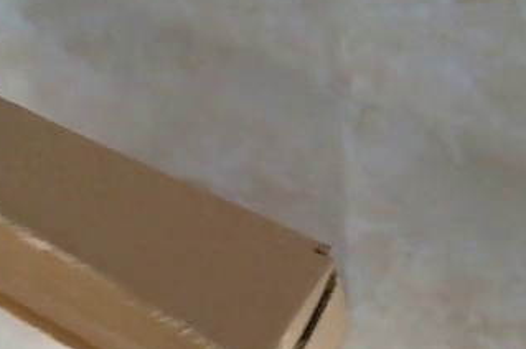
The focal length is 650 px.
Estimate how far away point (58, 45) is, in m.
0.38
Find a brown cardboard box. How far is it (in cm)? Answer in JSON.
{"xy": [200, 300], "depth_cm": 14.9}
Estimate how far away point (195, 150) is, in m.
0.35
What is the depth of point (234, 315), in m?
0.15
